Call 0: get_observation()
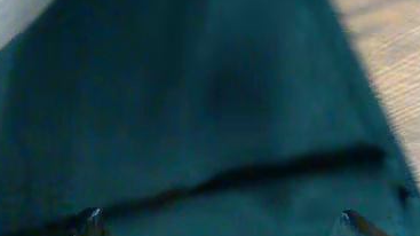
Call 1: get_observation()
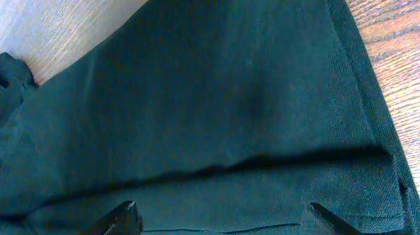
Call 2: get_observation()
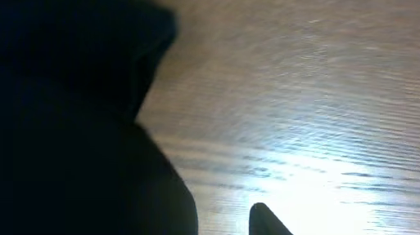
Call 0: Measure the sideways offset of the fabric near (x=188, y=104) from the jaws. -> 19 mm left
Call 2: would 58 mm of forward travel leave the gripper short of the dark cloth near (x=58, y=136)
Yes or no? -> no
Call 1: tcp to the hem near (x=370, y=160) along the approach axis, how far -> approximately 61 mm
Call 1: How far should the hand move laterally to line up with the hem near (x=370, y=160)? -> 88 mm right
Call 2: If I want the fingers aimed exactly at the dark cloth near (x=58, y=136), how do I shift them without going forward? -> 69 mm left, 17 mm up
